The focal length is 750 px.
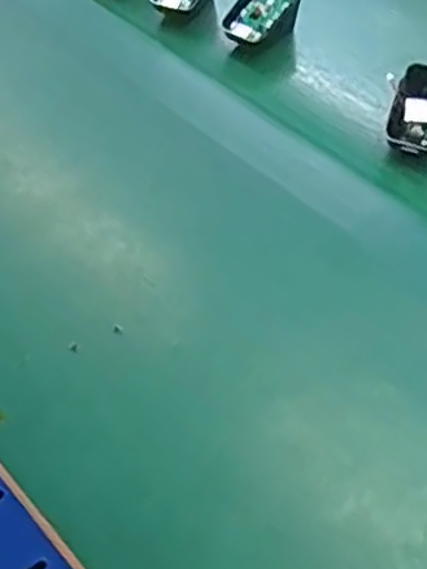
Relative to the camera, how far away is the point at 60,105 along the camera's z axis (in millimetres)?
581

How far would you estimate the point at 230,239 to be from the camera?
0.48 metres

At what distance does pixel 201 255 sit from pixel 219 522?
0.17 metres

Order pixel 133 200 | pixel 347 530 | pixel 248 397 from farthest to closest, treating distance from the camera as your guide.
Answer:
pixel 133 200 → pixel 248 397 → pixel 347 530

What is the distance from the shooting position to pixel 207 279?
0.46 m

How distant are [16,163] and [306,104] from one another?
0.23m

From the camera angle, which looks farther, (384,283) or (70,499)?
(384,283)

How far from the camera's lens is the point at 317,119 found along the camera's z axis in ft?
1.90

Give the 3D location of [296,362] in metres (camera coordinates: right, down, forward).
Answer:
(0.048, 0.045, 0.432)

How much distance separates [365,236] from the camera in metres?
0.49

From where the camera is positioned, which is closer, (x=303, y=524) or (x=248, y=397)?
(x=303, y=524)

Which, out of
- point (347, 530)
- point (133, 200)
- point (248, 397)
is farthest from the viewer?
point (133, 200)

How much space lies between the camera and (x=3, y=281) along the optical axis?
46.0cm

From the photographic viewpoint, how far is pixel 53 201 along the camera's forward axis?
19.95 inches

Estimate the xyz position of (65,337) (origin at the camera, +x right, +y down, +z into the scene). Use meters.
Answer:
(-0.086, 0.031, 0.442)

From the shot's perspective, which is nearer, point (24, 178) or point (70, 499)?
point (70, 499)

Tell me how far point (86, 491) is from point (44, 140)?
0.27 m

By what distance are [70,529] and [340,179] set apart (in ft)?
0.97

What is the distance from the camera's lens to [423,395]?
0.42 metres

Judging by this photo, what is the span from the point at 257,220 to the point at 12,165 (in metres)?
0.18

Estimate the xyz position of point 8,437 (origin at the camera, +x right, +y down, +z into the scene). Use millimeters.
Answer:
(-110, 82, 408)

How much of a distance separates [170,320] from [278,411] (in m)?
0.08

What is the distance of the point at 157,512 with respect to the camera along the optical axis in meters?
0.39
